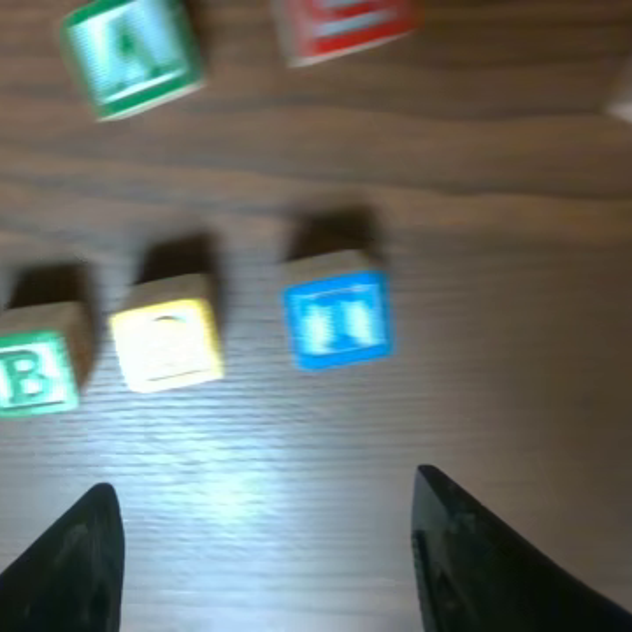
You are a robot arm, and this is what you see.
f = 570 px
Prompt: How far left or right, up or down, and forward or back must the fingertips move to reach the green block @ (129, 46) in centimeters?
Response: Left: 3.5 centimetres, up: 7.3 centimetres and forward: 10.3 centimetres.

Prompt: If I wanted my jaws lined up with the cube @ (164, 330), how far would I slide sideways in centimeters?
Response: Left: 2.9 centimetres.

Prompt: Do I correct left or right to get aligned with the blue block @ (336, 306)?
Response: Right.

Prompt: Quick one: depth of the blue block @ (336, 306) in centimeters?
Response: 18.5 centimetres.

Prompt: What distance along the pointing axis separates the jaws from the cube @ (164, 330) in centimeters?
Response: 9.5 centimetres.

